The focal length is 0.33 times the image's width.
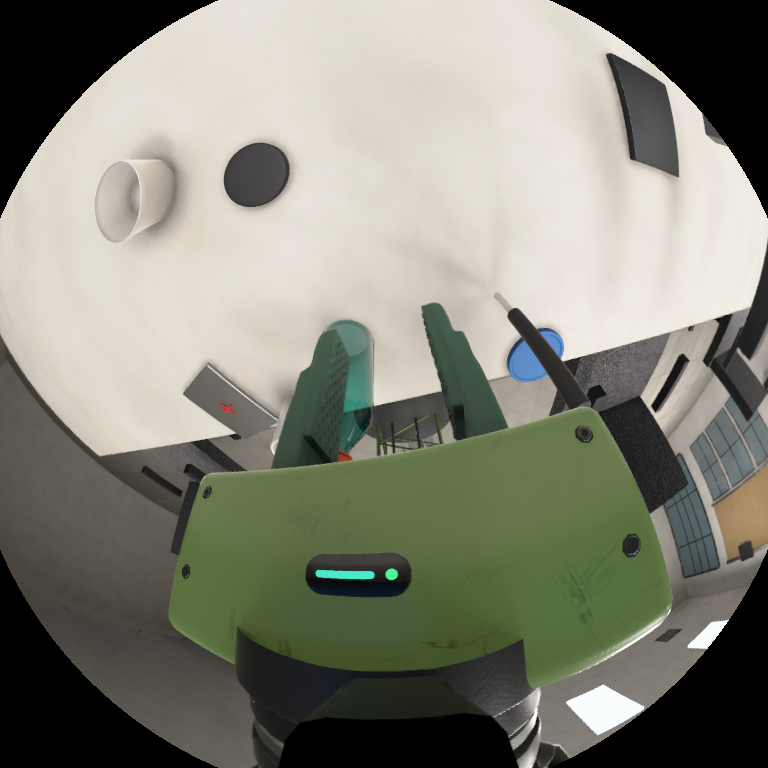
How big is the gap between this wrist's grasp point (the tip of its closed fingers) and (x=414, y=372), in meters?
0.212

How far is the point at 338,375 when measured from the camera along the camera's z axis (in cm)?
11.9

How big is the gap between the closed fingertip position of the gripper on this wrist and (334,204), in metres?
0.154

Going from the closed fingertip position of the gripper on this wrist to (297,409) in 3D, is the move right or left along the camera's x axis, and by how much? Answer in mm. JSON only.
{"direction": "left", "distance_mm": 31}

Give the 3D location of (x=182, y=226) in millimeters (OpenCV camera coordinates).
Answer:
(-228, -178, 180)

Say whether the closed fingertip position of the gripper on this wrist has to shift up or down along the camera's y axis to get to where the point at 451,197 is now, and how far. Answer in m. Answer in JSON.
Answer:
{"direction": "up", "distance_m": 0.146}

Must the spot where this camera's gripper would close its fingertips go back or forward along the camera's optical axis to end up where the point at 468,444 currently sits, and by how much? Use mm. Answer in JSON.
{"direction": "back", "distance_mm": 95}

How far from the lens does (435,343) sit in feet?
0.314

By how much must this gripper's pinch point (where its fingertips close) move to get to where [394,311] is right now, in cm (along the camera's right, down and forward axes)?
(1.3, -4.9, 14.0)

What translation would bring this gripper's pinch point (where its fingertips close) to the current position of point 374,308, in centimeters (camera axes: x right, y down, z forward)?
(-1.0, -5.2, 13.6)

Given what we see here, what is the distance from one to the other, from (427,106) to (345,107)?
0.073 metres

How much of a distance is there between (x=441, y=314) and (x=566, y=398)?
11.0 centimetres

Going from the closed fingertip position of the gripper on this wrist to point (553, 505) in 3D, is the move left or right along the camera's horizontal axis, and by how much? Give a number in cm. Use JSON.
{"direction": "right", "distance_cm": 2.9}

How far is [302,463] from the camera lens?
0.075 meters

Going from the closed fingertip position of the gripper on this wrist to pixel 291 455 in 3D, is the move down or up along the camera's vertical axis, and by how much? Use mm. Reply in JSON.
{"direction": "down", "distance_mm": 57}

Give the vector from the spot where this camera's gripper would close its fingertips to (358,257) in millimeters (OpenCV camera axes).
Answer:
(-26, -96, 93)

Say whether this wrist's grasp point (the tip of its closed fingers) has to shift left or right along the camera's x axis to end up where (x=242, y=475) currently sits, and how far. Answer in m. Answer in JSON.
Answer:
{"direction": "left", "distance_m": 0.037}

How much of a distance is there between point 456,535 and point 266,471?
47 millimetres

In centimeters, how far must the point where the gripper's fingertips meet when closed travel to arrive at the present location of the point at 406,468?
10.8

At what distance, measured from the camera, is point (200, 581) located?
35 millimetres
